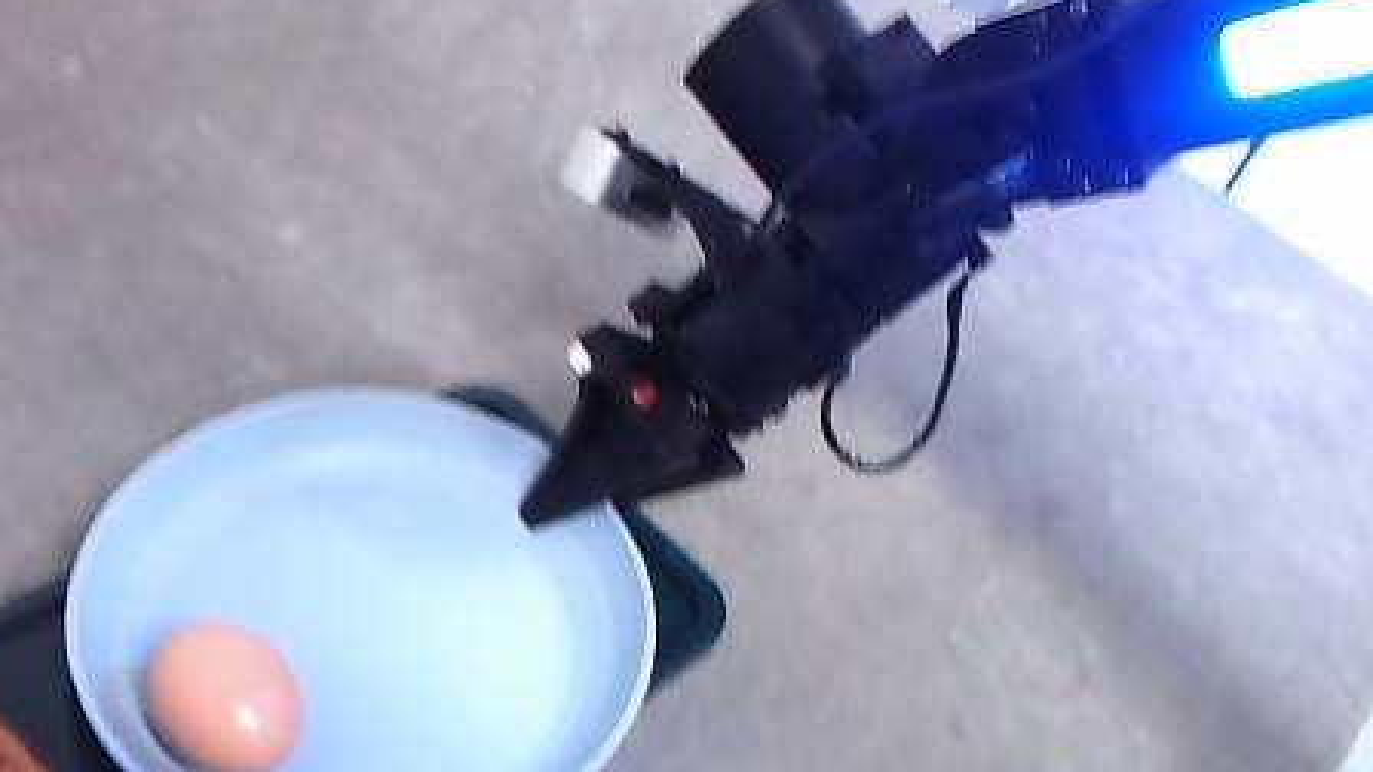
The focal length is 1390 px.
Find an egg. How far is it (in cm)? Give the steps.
Location: (222, 693)
Edge pixels: (145, 698), (301, 698)
Span in pixels = 301 - 145 = 156 px
Physical span ~ 4.9 cm
Distance = focal length * physical span / span in pixels = 1390 * 4.9 / 156 = 43.7 cm
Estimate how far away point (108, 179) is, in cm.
65.9
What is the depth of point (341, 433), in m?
0.574
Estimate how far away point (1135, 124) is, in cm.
41.2
